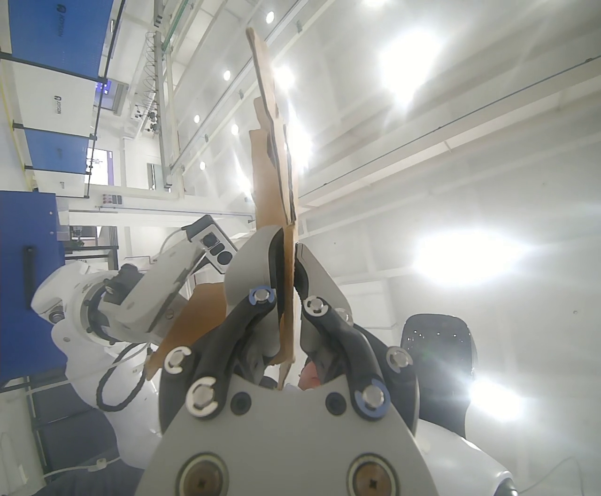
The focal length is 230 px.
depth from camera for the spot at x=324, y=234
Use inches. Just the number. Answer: 231.2
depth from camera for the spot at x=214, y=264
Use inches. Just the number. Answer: 10.2
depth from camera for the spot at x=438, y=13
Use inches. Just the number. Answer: 103.9
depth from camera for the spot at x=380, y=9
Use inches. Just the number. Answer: 115.8
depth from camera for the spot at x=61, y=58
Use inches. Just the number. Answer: 87.0
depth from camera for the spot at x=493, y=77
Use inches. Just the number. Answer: 105.8
